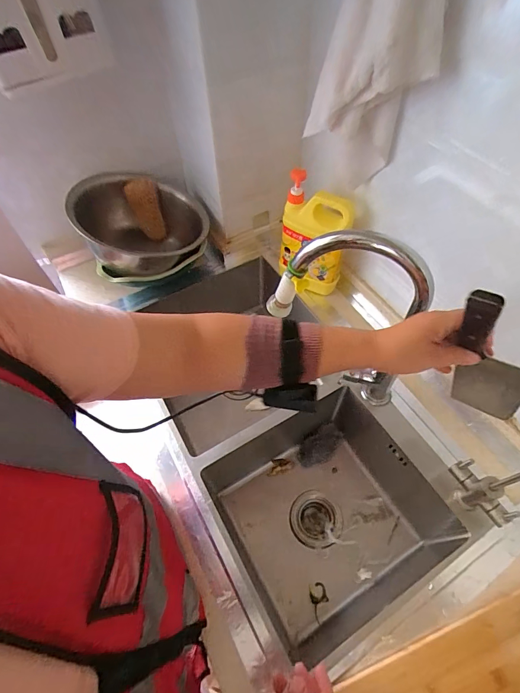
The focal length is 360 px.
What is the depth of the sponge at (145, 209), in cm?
90.6
